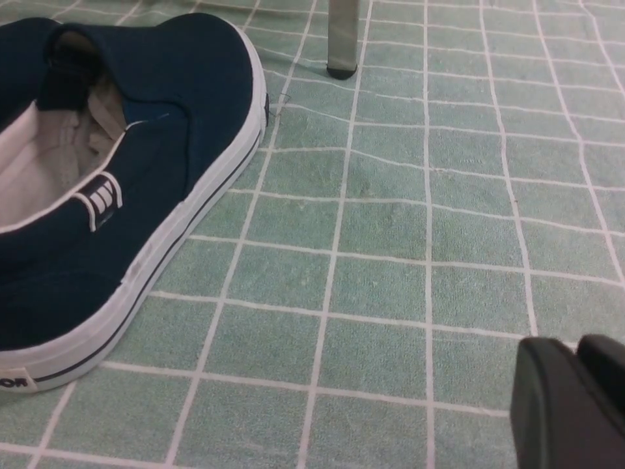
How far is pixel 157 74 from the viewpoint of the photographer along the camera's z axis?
0.294m

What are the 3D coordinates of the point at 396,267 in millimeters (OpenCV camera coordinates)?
(42, 16, 293)

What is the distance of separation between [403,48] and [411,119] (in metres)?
0.100

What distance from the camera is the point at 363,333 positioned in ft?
0.865

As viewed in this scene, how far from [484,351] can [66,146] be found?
0.226 meters

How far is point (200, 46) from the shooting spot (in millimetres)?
335

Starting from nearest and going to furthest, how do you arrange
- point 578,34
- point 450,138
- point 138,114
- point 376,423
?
1. point 376,423
2. point 138,114
3. point 450,138
4. point 578,34

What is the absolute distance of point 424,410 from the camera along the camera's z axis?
0.237m

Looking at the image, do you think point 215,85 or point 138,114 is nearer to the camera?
point 138,114

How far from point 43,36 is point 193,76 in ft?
0.247

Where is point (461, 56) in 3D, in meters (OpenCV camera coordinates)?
(0.115, -0.137, 0.455)

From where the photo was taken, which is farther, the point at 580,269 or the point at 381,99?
the point at 381,99

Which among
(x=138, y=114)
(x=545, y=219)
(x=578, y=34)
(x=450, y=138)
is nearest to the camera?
(x=138, y=114)

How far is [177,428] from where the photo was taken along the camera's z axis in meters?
0.230

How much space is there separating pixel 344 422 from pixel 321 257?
9.0 centimetres

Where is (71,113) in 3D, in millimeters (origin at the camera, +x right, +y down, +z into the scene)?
(-121, -61, 304)

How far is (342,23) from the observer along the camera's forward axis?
1.318ft

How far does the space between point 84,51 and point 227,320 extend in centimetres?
14.1

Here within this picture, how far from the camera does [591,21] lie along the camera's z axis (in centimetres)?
50.8

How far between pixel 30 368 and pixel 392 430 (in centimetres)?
14.0

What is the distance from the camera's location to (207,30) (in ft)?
1.167

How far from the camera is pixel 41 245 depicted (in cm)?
21.0

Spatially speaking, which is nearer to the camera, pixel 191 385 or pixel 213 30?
pixel 191 385
